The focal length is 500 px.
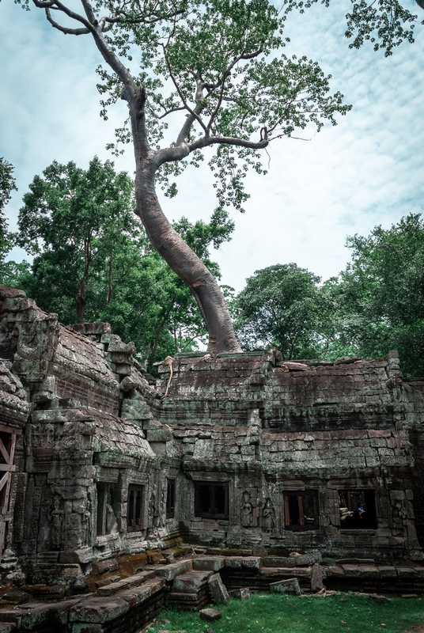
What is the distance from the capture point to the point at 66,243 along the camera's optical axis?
23344 millimetres

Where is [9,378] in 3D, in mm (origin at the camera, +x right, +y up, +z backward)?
(-3518, -1081, -8766)

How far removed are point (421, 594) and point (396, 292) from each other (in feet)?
45.9

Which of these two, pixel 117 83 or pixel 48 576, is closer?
pixel 48 576

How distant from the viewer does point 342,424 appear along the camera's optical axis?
45.1 feet

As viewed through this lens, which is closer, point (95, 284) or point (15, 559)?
point (15, 559)

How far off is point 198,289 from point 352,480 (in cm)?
1137

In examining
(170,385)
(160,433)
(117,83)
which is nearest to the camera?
(160,433)

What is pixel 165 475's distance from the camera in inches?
480

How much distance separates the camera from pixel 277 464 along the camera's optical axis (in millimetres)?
12617

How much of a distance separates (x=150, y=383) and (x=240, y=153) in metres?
14.5

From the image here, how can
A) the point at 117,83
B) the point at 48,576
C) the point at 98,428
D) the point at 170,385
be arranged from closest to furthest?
the point at 48,576, the point at 98,428, the point at 170,385, the point at 117,83

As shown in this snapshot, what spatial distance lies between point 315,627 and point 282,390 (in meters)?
6.83

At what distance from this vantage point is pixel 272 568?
10883 mm

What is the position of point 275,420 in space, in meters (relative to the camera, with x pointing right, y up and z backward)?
(1.79, -2.93, -14.16)

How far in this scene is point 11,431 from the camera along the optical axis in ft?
27.5

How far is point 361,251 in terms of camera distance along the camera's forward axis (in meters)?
32.0

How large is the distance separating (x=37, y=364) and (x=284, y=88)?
63.2 feet

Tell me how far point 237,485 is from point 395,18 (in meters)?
11.3

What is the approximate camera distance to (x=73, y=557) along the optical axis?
8141 mm

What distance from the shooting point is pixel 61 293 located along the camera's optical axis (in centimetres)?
2419

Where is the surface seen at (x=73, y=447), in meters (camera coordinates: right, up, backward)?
(-2.39, -2.26, -8.68)

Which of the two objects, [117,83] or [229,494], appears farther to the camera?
[117,83]
